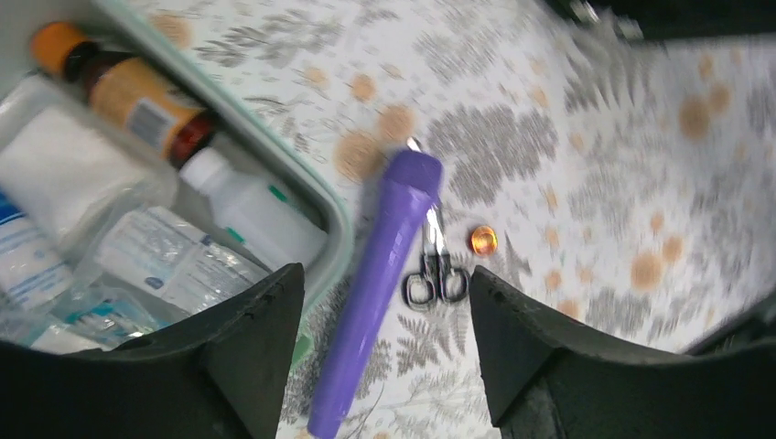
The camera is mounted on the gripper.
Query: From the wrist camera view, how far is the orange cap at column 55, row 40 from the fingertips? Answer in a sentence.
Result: The gap is 0.237 meters.
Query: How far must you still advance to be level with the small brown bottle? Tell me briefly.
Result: Around 0.121 meters forward.
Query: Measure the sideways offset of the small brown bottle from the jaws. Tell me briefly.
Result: Something like 0.148 meters to the left.
